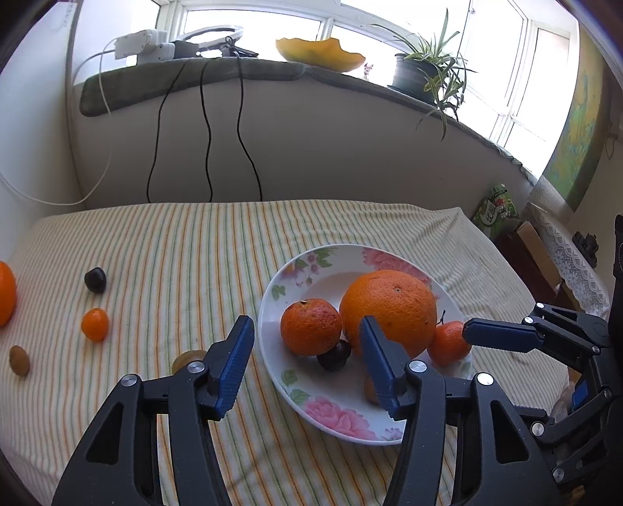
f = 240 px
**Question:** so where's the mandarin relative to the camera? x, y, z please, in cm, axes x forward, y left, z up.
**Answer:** (13.3, -0.2, -3.9)

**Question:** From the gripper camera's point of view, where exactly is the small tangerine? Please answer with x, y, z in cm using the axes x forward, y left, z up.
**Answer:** (14.4, -10.1, -6.0)

